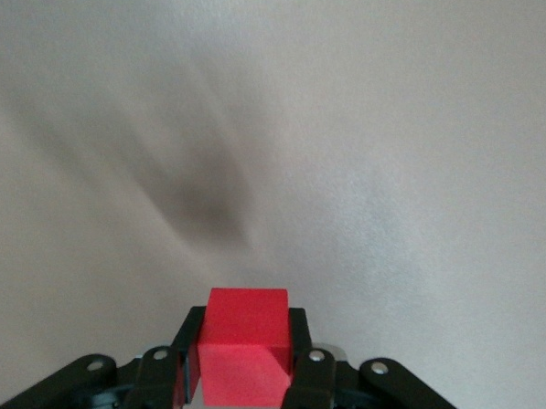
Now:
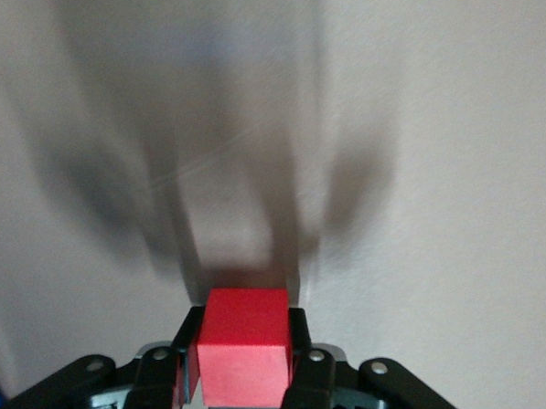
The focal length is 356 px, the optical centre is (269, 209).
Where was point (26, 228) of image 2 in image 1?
out of view
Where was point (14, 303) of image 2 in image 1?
out of view
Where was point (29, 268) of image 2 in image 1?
out of view
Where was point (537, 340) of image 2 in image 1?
out of view
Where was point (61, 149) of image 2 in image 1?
out of view
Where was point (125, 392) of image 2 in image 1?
on the gripper
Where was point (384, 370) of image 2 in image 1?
on the gripper
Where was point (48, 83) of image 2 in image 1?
out of view
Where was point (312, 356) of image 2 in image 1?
on the gripper
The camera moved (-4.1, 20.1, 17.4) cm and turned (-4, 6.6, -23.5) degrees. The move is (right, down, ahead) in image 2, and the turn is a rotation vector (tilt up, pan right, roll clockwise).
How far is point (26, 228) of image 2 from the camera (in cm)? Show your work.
Match in image 1: out of view, so can't triangulate
Depth ≈ 15.6 cm
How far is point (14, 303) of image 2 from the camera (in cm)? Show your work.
Match in image 1: out of view, so can't triangulate
Depth ≈ 17.5 cm
